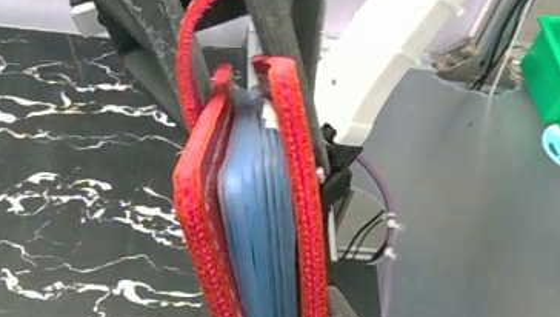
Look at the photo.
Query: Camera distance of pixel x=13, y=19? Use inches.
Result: Pixel x=13, y=19 has a depth from the camera of 31.2 inches.
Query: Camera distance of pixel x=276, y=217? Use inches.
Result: Pixel x=276, y=217 has a depth from the camera of 3.6 inches.
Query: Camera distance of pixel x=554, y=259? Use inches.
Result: Pixel x=554, y=259 has a depth from the camera of 27.7 inches.
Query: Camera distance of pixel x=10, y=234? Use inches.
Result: Pixel x=10, y=234 has a depth from the camera of 23.9 inches.
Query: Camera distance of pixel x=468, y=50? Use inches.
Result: Pixel x=468, y=50 has a depth from the camera of 34.2 inches.
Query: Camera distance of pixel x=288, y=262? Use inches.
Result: Pixel x=288, y=262 has a depth from the camera of 3.6 inches.
